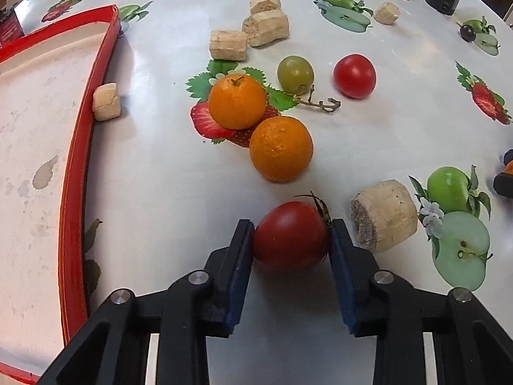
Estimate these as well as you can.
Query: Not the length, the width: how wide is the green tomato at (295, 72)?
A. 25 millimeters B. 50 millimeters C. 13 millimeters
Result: A
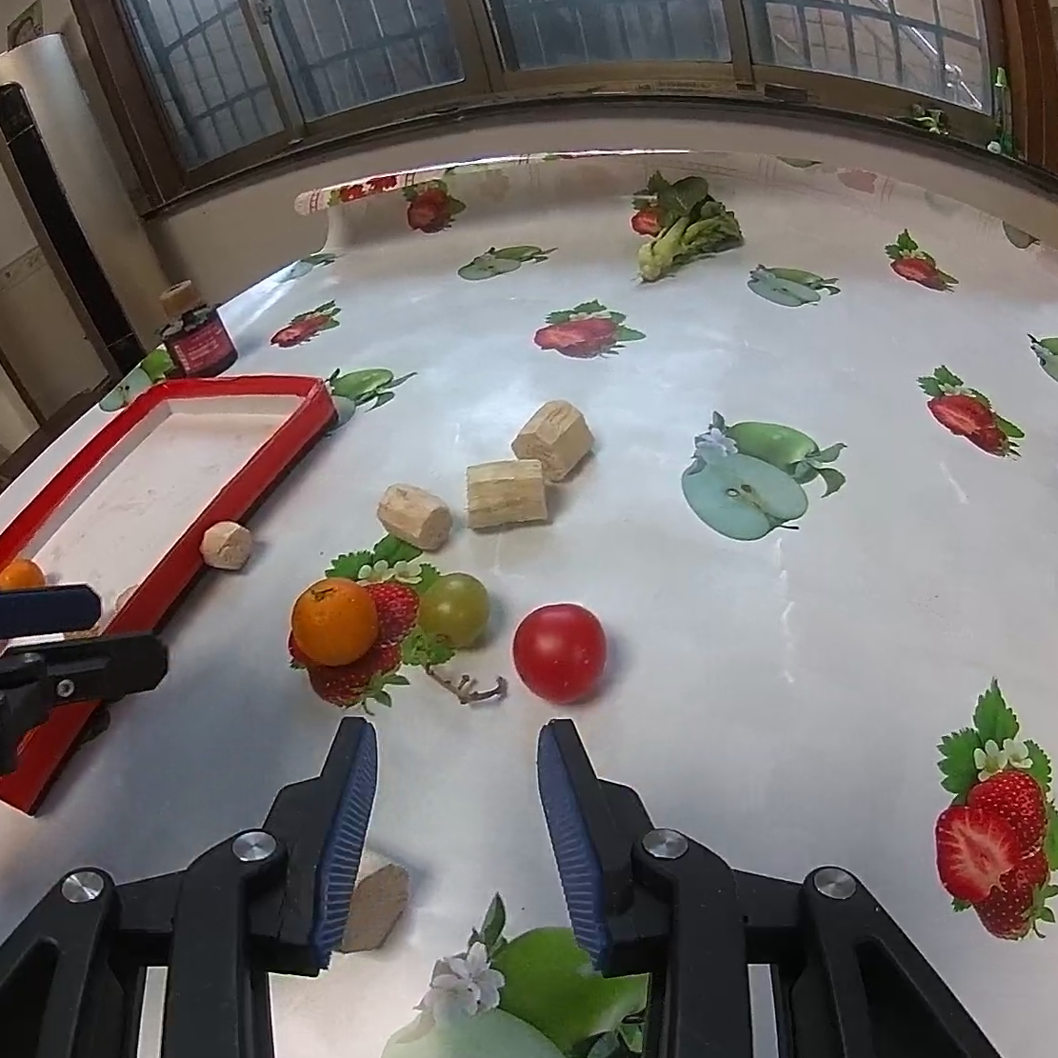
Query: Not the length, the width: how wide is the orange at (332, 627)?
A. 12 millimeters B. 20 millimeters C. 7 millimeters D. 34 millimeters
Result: D
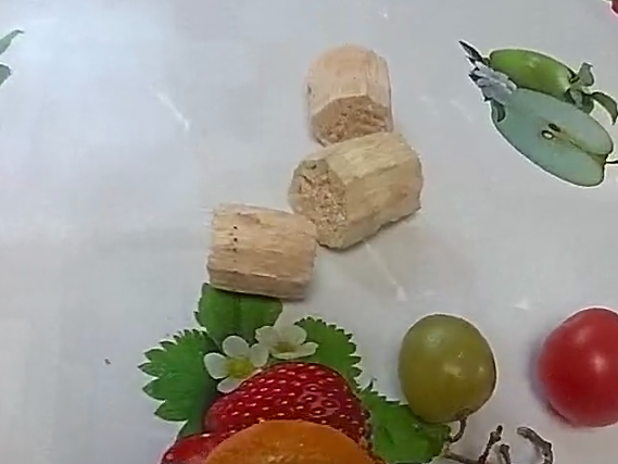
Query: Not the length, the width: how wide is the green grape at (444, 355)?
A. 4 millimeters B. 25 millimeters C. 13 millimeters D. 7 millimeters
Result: B
